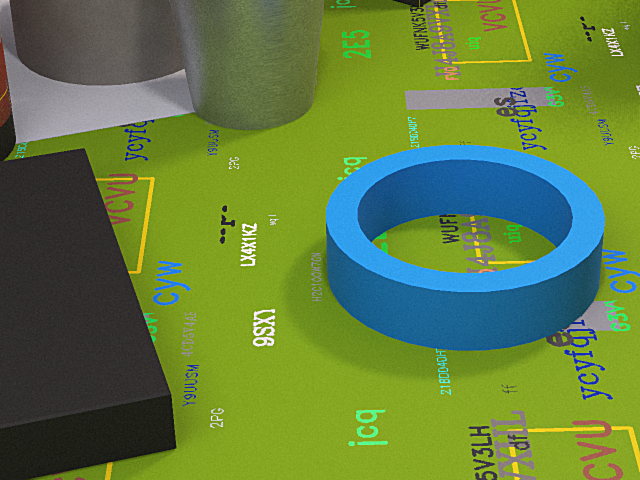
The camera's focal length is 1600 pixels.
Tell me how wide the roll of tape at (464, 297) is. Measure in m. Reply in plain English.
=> A gripper closing on the roll of tape at (464, 297) needs an opening of about 0.094 m.
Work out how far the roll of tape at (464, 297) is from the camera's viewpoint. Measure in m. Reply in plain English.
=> Measured from the camera, the roll of tape at (464, 297) is 0.526 m away.
